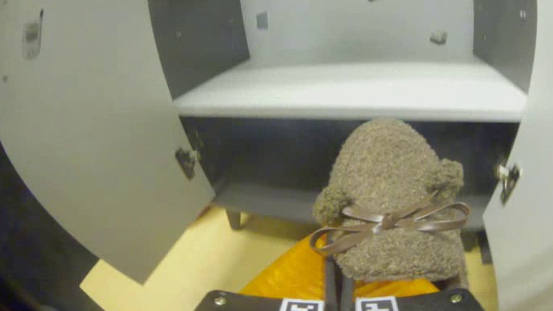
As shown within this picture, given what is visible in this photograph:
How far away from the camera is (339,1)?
398 mm

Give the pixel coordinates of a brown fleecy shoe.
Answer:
(392,199)

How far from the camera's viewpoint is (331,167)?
0.445 m

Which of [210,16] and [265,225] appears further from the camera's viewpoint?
[265,225]

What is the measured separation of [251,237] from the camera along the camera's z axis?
48.8cm

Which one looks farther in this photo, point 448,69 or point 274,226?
point 274,226

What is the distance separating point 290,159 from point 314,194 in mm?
116

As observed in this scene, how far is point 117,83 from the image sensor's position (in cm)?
26.2

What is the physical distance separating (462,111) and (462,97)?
0.107ft

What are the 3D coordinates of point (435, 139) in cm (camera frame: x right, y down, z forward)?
(30.9, -2.9, 43.2)

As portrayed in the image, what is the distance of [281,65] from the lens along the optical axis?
0.452 meters

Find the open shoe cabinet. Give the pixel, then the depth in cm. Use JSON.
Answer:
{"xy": [350, 15], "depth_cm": 41.0}

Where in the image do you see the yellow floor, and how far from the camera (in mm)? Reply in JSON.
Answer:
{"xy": [174, 267], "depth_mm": 449}

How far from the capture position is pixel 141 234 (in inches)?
11.92

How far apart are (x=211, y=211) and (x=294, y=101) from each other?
39.3 cm

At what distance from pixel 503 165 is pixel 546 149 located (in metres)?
0.097

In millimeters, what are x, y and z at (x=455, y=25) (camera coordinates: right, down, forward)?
(324, -273, 331)

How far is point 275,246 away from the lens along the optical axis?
0.457 metres

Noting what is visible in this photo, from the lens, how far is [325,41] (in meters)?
0.467

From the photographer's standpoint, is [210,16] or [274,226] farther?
[274,226]
